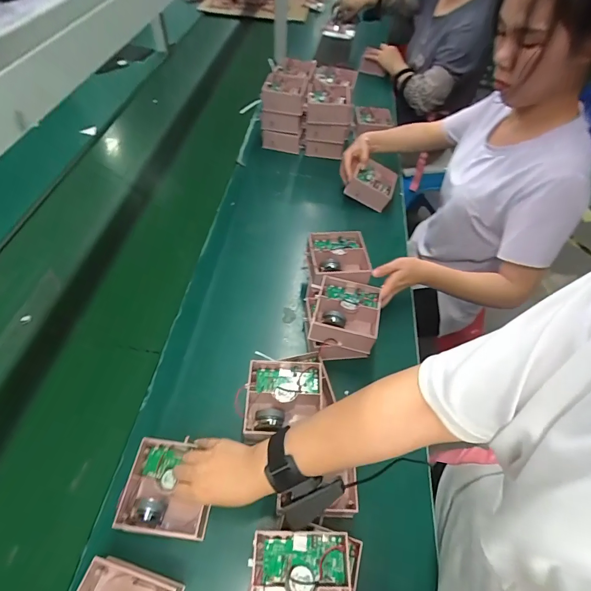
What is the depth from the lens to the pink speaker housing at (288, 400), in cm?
48.9
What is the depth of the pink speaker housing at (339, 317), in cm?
57.8
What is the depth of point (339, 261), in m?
0.619
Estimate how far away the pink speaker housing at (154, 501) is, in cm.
45.2
